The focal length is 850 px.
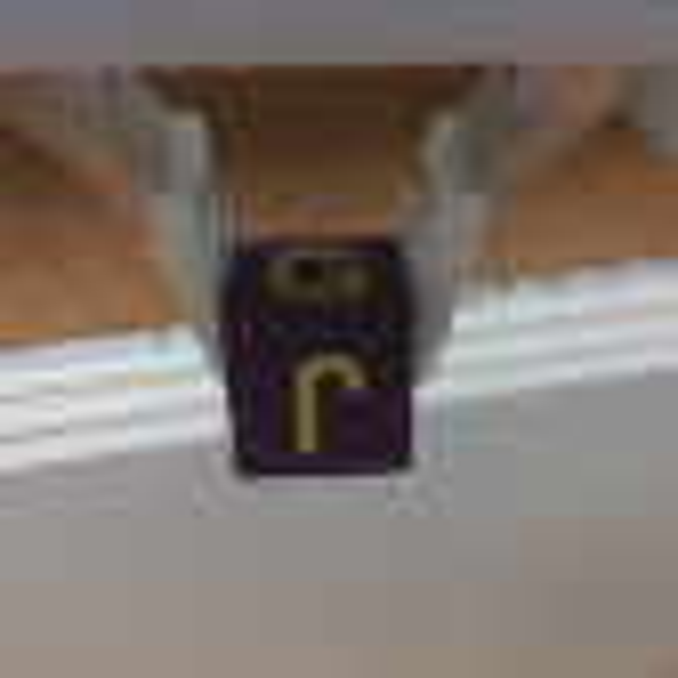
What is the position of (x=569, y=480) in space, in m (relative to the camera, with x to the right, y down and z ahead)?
(0.101, 0.064, 0.389)

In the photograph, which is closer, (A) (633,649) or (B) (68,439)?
(B) (68,439)

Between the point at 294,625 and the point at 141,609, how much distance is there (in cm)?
7.3

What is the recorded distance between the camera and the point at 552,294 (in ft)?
1.20

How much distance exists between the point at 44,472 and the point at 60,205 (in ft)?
0.38

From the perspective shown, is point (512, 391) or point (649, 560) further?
point (649, 560)

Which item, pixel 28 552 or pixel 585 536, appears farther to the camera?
pixel 585 536

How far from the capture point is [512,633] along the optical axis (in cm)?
44.3

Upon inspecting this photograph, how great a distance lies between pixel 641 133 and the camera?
1.507ft

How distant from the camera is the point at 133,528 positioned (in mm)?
349

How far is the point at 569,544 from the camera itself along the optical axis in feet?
1.36

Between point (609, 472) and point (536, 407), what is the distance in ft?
0.18

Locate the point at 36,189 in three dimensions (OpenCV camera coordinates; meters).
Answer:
(-0.135, -0.065, 0.371)

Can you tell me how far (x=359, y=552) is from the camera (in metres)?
0.39

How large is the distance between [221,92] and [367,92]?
77 mm

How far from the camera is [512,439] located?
37.1 cm

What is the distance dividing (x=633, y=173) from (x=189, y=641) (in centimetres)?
31.1

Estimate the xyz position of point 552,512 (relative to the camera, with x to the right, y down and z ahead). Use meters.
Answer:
(0.096, 0.081, 0.399)

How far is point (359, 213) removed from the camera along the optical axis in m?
0.38

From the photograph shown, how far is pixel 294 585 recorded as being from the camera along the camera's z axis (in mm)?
386

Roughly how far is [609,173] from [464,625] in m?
0.24
